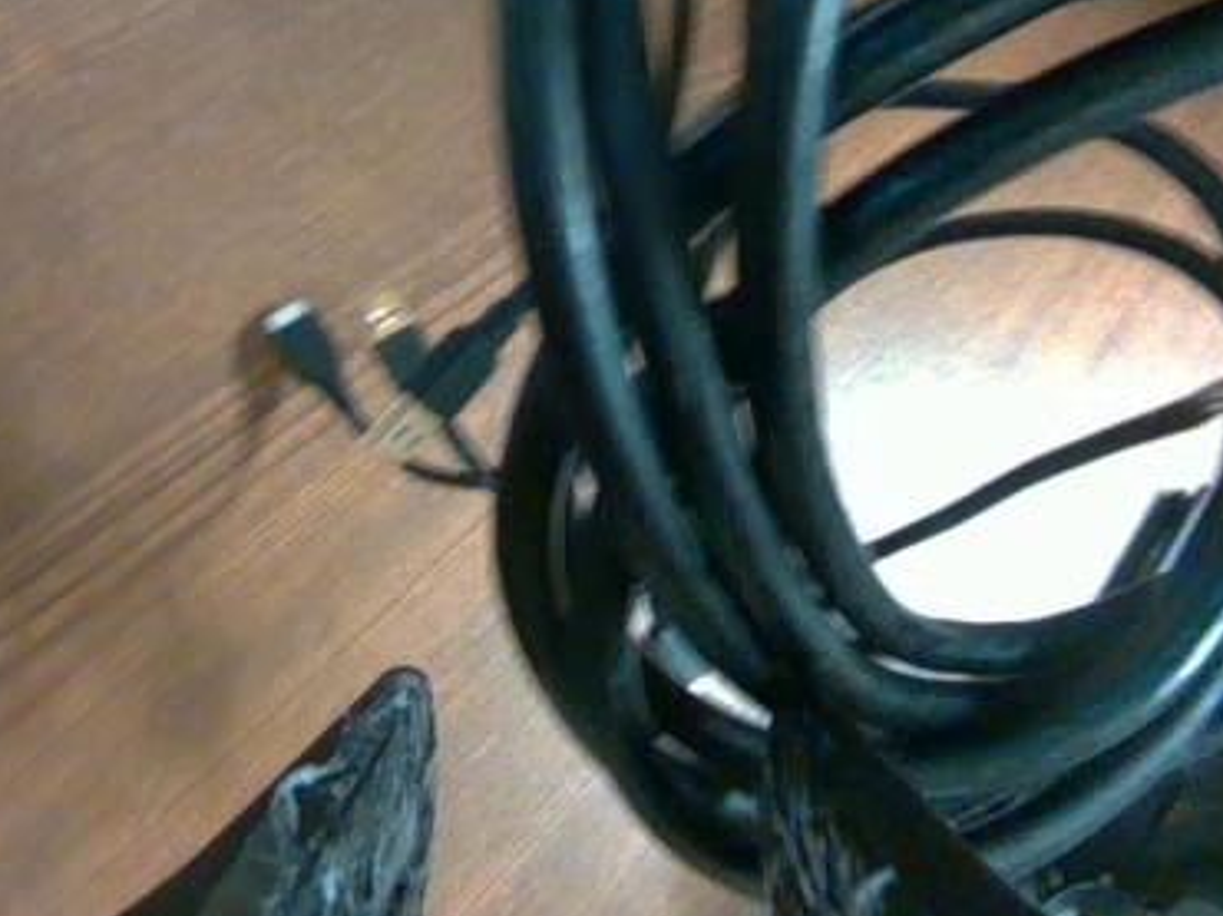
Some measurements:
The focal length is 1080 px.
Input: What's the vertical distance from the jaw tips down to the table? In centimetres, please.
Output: 33.0
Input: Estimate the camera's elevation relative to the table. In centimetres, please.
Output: 42.4
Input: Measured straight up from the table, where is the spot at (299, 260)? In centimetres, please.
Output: 0.0
